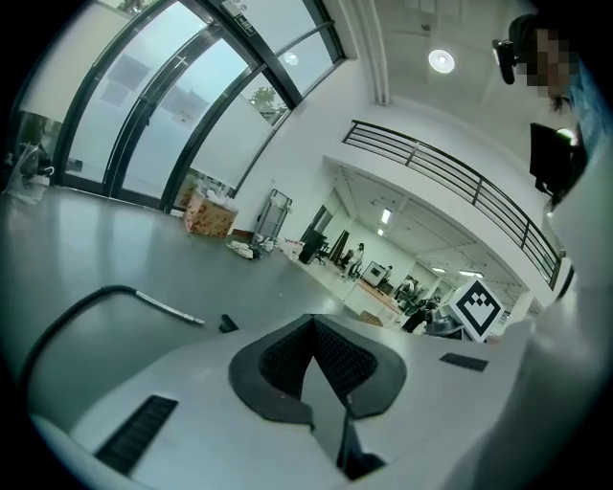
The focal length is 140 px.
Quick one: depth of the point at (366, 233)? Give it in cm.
672.1 cm
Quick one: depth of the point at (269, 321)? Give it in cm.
116.8 cm
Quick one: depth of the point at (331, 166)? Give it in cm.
364.7 cm
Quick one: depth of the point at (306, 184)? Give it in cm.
330.4 cm
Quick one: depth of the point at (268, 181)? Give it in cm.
249.5 cm
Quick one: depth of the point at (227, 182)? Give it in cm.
206.9 cm
